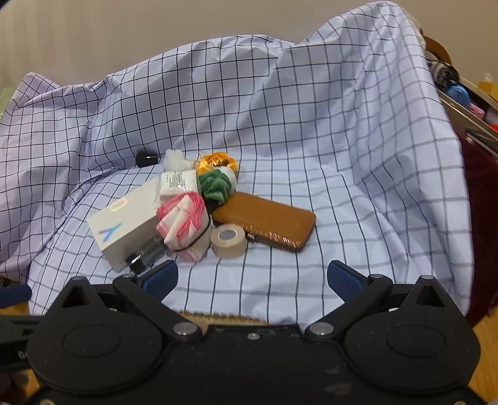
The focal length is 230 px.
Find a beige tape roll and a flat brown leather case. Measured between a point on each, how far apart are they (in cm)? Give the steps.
Beige tape roll: pixel (229, 240), depth ≈ 31.6 cm
Flat brown leather case: pixel (268, 222), depth ≈ 35.0 cm
Difference across the image ≈ 6.0 cm
Depth difference = 35.0 - 31.6 = 3.4 cm
Straight-line distance = √(difference across the image² + depth difference²) = √(6.0² + 3.4²) = 6.9 cm
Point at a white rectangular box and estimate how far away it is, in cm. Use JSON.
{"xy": [124, 224], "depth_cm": 30.7}
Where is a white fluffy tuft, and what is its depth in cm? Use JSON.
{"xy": [175, 159], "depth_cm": 46.1}
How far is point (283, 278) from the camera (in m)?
0.283
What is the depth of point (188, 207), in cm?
30.5
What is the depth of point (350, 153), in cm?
44.9
